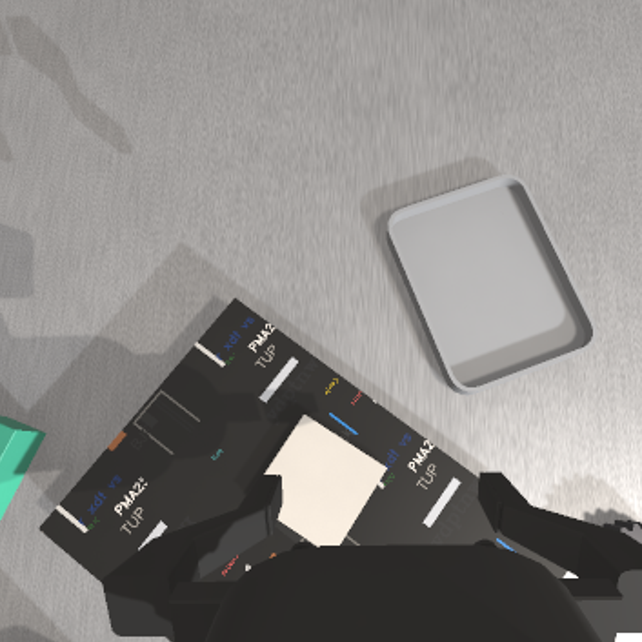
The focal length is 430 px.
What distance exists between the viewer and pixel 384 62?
1.099 feet

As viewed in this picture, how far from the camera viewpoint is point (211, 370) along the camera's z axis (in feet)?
0.78

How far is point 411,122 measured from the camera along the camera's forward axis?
318 millimetres

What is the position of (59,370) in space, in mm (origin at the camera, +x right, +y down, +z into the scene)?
(-158, 33, 272)

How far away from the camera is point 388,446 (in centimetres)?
21.9

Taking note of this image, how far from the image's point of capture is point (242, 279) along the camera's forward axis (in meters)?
0.29

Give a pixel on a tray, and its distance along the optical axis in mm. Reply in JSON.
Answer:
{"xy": [488, 284], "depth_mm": 272}

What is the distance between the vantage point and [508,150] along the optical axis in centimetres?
30.7

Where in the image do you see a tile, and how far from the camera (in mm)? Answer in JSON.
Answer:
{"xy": [322, 482], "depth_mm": 210}

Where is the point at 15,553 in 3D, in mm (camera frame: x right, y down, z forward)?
(-171, 133, 238)

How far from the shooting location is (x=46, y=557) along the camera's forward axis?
0.24m

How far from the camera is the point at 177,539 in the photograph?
99 millimetres
